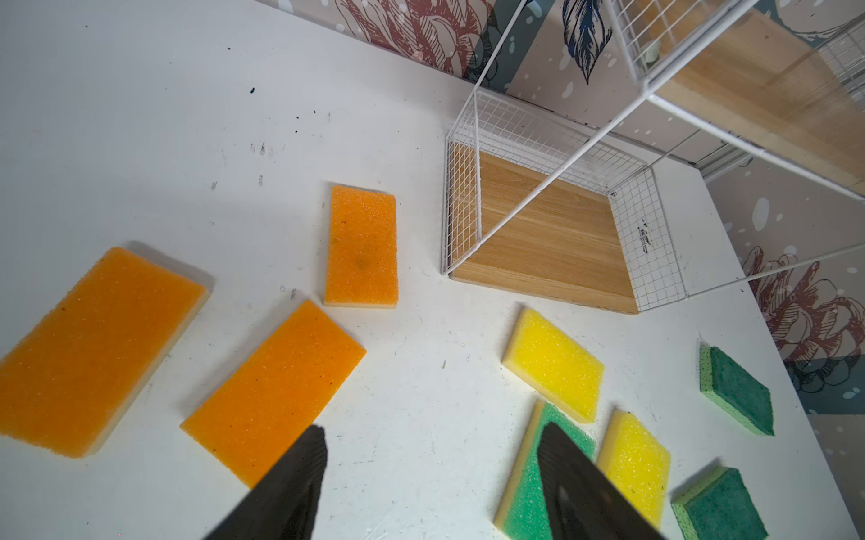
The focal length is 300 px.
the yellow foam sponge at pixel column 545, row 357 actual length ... 122 millimetres
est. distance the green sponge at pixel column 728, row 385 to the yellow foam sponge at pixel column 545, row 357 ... 322 millimetres
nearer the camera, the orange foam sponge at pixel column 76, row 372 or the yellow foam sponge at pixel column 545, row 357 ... The orange foam sponge
